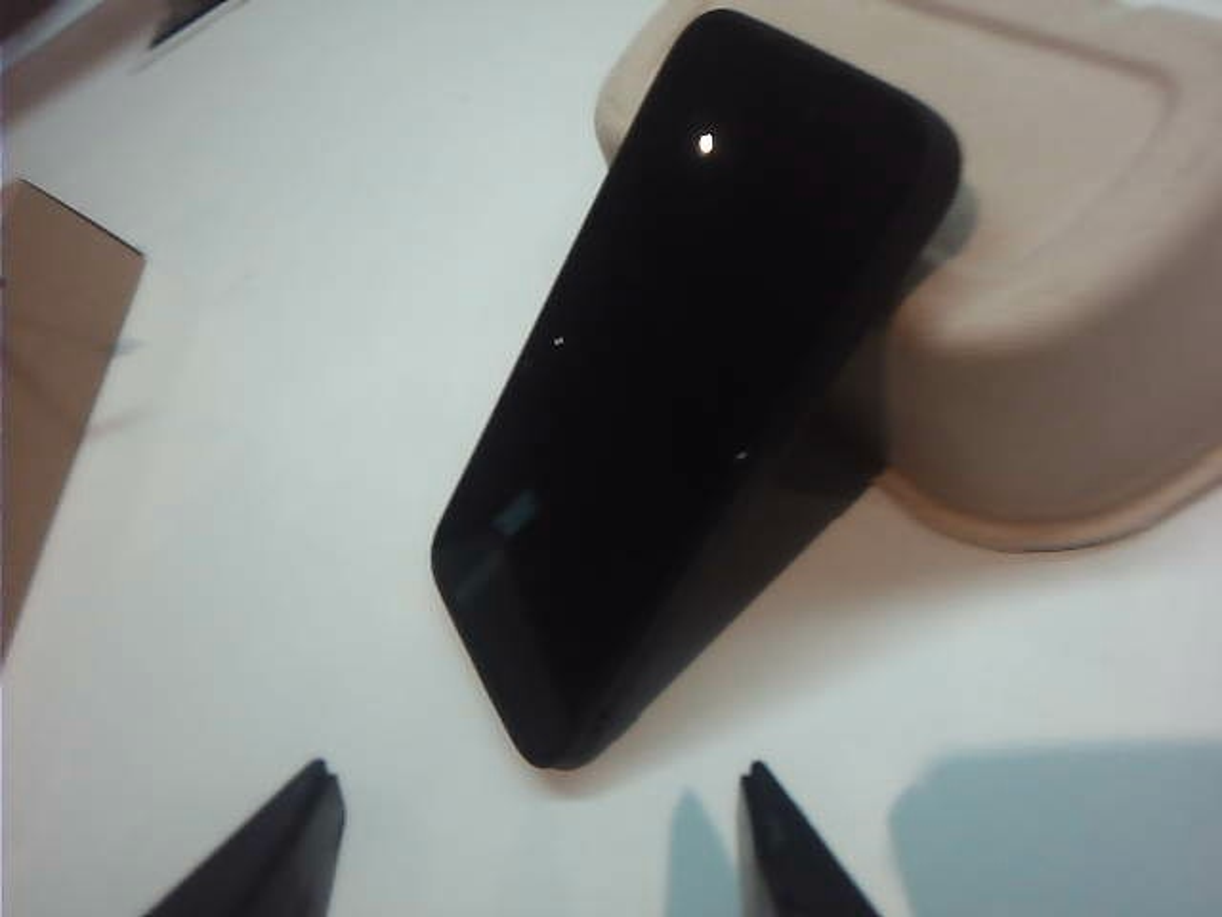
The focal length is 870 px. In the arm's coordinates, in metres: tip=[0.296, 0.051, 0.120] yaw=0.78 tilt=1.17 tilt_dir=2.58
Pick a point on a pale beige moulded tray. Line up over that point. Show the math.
Pale beige moulded tray: at (1070, 325)
Where the gripper would land: (822, 891)
Error right in the picture ≈ 0.067 m
Error up in the picture ≈ 0.077 m
Picture right, in the arm's axes = (cos(yaw), sin(yaw)) = (cos(0.78), sin(0.78)) = (0.711, 0.703)
Picture up, in the arm's axes = (-sin(yaw), cos(yaw)) = (-0.703, 0.711)
Move = error right · picture right + error up · picture up = 0.067 · (0.711, 0.703) + 0.077 · (-0.703, 0.711) = (-0.006, 0.102) m
New position = tip + move = (0.296, 0.051) + (-0.006, 0.102) = (0.290, 0.153) m
Distance to move = √((-0.006)² + 0.102²) = 0.102 m
Lined up before the move (within 0.02 m)? 0.102 ≥ 0.02, so no
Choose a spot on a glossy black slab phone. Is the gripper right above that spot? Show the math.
Glossy black slab phone: at (688, 383)
Where the gripper would land: (822, 891)
Error right in the picture ≈ -0.003 m
Error up in the picture ≈ 0.090 m
Picture right, in the arm's axes = (cos(yaw), sin(yaw)) = (cos(0.78), sin(0.78)) = (0.711, 0.703)
Picture up, in the arm's axes = (-sin(yaw), cos(yaw)) = (-0.703, 0.711)
Move = error right · picture right + error up · picture up = -0.003 · (0.711, 0.703) + 0.090 · (-0.703, 0.711) = (-0.065, 0.062) m
New position = tip + move = (0.296, 0.051) + (-0.065, 0.062) = (0.231, 0.113) m
Distance to move = √((-0.065)² + 0.062²) = 0.090 m
Lined up (within 0.02 m)? 0.090 ≥ 0.02, so no
